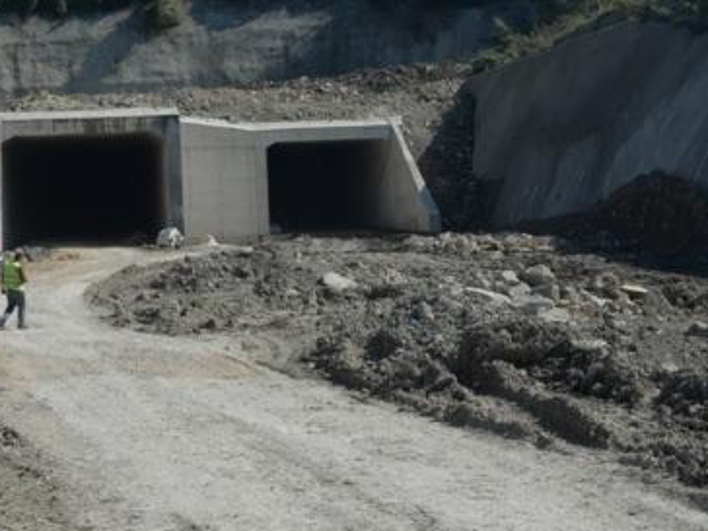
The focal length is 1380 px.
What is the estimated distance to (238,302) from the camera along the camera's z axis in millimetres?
22535

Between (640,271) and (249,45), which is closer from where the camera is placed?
(640,271)

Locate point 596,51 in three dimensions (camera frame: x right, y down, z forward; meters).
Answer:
(6.41, -5.74, 37.71)

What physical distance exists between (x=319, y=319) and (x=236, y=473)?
876cm

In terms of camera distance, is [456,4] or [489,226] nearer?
[489,226]

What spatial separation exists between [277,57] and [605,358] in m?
52.1

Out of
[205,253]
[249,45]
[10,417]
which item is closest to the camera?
[10,417]

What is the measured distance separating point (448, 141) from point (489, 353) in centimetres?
2916

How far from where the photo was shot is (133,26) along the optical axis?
209 ft

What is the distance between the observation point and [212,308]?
22258 millimetres

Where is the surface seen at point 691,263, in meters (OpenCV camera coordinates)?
(6.20, -0.07, 26.63)

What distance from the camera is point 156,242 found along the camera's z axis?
38.6 metres

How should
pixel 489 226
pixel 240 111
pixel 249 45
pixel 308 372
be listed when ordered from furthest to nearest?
1. pixel 249 45
2. pixel 240 111
3. pixel 489 226
4. pixel 308 372

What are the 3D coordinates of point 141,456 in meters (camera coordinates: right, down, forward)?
(-1.86, 1.66, 12.02)

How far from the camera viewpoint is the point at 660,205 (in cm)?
3000

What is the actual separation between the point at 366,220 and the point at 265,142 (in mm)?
5753

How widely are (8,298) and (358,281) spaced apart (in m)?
6.06

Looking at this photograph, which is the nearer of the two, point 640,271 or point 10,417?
point 10,417

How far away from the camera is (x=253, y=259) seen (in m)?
27.3

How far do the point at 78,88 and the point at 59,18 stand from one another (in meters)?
3.74

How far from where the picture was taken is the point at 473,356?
1538 centimetres

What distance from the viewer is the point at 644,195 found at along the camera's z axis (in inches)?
1214

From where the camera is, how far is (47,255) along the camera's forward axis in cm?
3456
